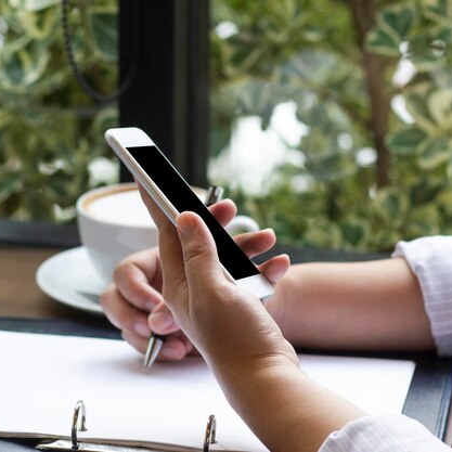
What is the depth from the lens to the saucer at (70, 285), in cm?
108.4
